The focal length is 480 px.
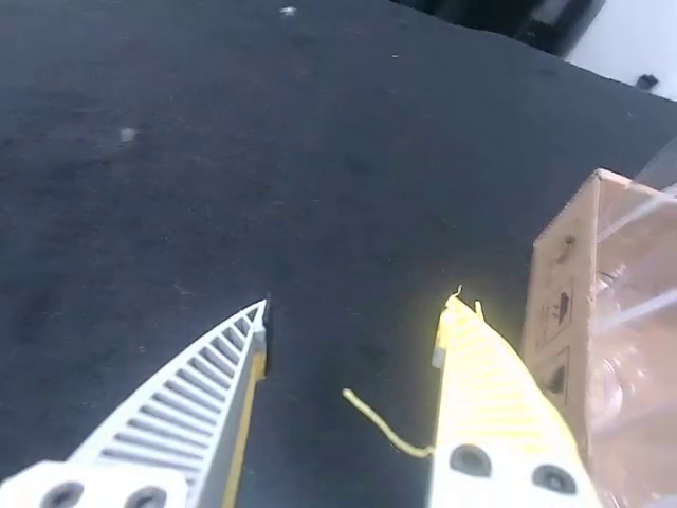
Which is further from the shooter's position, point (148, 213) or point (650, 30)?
point (650, 30)

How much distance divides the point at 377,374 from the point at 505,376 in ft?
0.298

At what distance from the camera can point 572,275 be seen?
0.585ft

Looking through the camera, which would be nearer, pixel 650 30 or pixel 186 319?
pixel 186 319

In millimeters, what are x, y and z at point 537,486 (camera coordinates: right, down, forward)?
(32, 36, 73)

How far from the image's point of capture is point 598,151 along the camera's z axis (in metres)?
0.290

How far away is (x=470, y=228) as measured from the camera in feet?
0.779

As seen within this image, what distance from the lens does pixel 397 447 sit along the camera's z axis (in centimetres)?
17.3

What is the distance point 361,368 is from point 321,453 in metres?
0.035

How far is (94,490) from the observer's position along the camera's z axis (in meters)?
0.069

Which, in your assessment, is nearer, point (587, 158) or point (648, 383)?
point (648, 383)

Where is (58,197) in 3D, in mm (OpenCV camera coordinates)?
(-112, -21, 201)

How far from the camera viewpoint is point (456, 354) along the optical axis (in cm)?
10.9

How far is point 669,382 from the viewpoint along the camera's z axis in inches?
8.23

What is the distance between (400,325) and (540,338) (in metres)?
0.054

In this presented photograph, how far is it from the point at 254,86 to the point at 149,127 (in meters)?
0.063

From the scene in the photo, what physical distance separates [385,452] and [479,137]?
18.4 centimetres

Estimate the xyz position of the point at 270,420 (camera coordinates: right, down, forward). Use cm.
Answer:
(-2.0, 6.1, 16.9)

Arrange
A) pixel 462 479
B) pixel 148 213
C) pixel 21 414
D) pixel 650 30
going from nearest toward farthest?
1. pixel 462 479
2. pixel 21 414
3. pixel 148 213
4. pixel 650 30

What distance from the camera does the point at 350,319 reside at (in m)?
0.197

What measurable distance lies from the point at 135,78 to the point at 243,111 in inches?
2.24

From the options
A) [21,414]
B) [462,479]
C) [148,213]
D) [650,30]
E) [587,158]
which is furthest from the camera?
[650,30]

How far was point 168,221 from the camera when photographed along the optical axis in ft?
0.674
